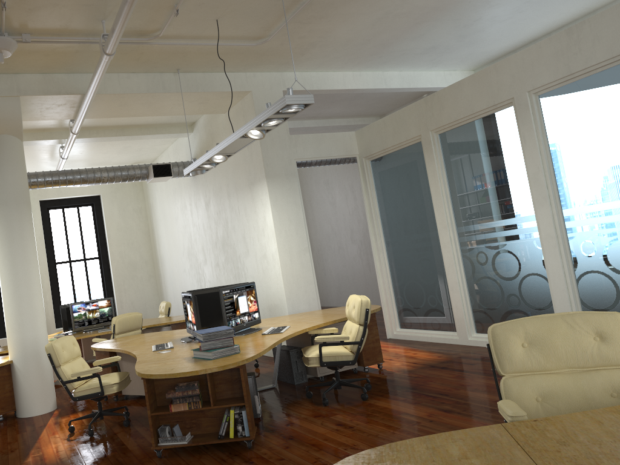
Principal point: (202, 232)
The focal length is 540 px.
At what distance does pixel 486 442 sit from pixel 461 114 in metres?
5.90

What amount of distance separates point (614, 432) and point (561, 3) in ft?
25.4

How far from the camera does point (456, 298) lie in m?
7.27

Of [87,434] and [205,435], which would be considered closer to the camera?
[205,435]

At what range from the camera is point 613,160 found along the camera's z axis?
17.5 feet

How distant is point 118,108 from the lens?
8142mm

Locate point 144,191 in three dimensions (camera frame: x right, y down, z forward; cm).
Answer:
(-159, -111, 1461)

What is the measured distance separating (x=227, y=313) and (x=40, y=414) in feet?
9.67

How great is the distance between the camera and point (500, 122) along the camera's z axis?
6.45 m

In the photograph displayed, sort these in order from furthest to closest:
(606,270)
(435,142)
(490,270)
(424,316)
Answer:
(424,316), (435,142), (490,270), (606,270)

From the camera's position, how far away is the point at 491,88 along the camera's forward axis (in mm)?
6423

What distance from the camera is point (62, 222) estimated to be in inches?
850

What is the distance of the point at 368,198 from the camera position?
8733 millimetres

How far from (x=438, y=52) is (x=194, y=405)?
283 inches

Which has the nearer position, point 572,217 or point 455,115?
point 572,217

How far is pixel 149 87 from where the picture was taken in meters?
7.69

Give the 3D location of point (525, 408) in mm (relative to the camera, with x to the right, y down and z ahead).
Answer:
(1560, 851, 2596)

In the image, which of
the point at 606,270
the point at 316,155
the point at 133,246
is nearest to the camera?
the point at 606,270

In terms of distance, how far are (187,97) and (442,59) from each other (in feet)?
14.7

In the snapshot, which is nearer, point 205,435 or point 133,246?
point 205,435

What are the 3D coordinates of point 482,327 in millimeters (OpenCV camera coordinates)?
(3666, 1248, 7027)

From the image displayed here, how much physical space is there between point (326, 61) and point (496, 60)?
352 centimetres

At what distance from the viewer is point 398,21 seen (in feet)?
23.8
